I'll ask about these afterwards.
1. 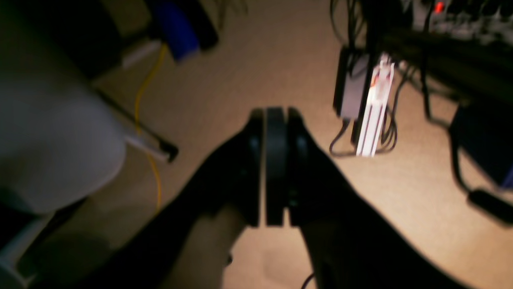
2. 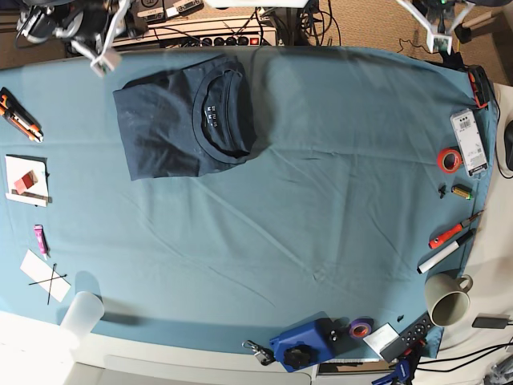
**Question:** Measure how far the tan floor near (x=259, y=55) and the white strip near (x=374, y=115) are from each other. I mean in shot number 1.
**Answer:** 40.8 centimeters.

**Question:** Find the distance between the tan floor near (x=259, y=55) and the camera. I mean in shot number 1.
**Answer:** 88.1 centimeters.

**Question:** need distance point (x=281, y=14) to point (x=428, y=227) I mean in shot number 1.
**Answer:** 95.6 centimeters.

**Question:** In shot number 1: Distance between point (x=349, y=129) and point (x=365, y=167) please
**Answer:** 16.3 centimeters.

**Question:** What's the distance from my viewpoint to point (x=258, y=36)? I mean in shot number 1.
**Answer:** 85.4 centimeters.

